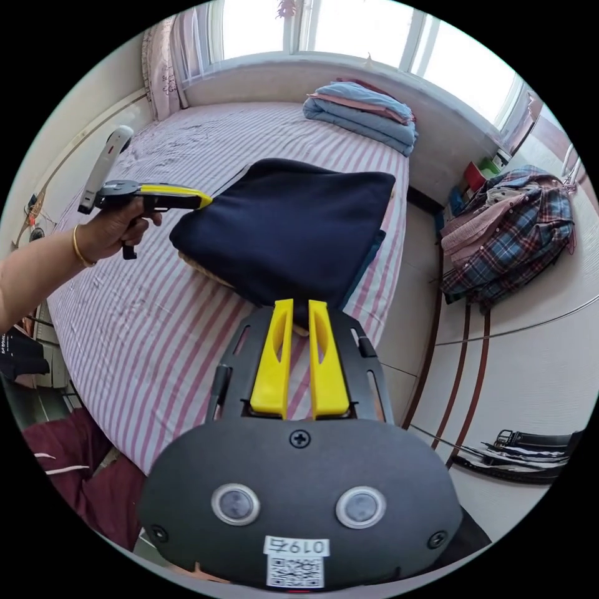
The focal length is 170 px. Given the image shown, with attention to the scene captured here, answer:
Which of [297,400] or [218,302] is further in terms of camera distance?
[218,302]

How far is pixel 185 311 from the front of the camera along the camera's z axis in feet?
1.07

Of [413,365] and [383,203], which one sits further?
[413,365]

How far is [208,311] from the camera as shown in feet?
1.07

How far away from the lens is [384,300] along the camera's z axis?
1.134ft

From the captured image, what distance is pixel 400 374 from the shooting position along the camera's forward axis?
903 mm

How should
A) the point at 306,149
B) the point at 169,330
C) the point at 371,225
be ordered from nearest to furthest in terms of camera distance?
1. the point at 371,225
2. the point at 169,330
3. the point at 306,149

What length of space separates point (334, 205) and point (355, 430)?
0.30 m

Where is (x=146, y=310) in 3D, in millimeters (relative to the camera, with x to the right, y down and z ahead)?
(-373, 17, 324)

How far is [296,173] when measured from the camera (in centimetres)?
29.0

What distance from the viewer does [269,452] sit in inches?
1.59

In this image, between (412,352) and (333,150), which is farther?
(412,352)

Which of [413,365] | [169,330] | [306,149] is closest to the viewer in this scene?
[169,330]

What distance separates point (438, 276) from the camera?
43.38 inches

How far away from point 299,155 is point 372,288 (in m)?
0.56

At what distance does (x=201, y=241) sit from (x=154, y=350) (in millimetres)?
262

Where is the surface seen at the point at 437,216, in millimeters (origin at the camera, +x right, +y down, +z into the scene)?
(1281, -813, 1232)

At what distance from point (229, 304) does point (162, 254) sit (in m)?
0.27

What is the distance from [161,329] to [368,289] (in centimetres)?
45.7

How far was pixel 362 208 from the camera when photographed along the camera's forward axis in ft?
0.83

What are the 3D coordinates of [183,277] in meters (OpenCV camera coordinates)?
(-0.276, -0.059, 0.352)

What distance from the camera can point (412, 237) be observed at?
46.81 inches

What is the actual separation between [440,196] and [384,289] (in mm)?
1542
